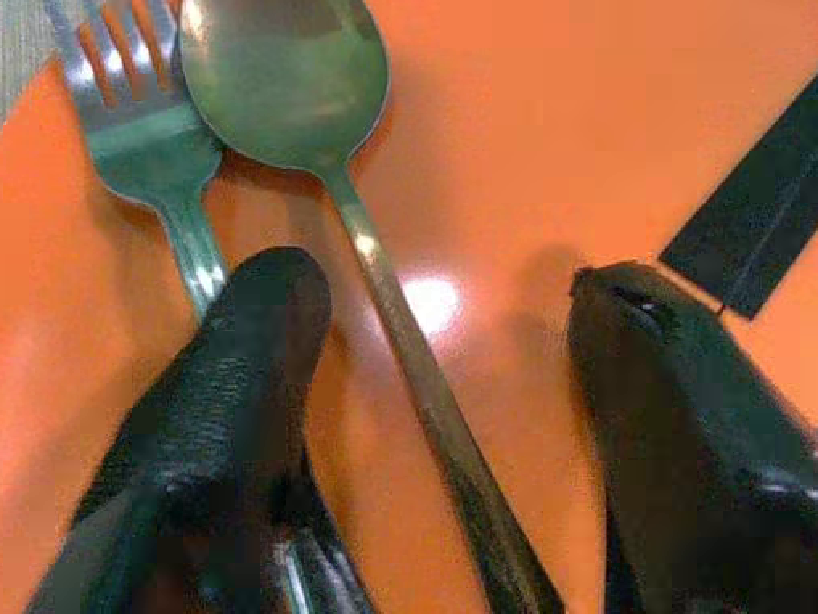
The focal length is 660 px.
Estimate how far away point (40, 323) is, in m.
0.108
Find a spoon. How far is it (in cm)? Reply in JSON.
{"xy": [283, 52], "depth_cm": 12.1}
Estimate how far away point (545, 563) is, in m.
0.089
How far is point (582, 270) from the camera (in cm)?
11.0
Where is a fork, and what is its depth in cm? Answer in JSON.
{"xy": [155, 151], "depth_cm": 11.8}
